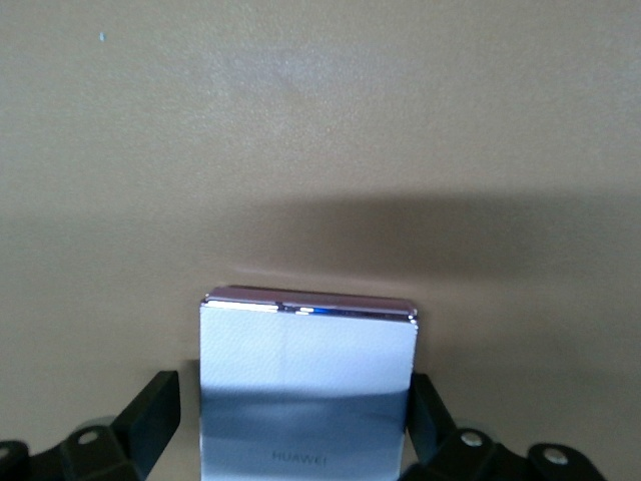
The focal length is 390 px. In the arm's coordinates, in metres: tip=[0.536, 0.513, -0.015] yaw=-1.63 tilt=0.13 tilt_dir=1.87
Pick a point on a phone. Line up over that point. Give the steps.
Phone: pixel (307, 390)
Spot straight below the gripper: (297, 383)
Error right in the picture ≈ 0.009 m
Error up in the picture ≈ 0.015 m
Picture right, in the arm's axes = (cos(yaw), sin(yaw)) = (cos(-1.63), sin(-1.63)) = (-0.059, -0.998)
Picture up, in the arm's axes = (-sin(yaw), cos(yaw)) = (0.998, -0.059)
Move = error right × picture right + error up × picture up = 0.009 × (-0.059, -0.998) + 0.015 × (0.998, -0.059) = (0.014, -0.010) m
Target = tip + move = (0.536, 0.513) + (0.014, -0.010) = (0.550, 0.503) m
Length of the move = √(0.014² + (-0.010)²) = 0.017 m
Lined up to begin with (within 0.02 m)? 0.017 < 0.02, so yes
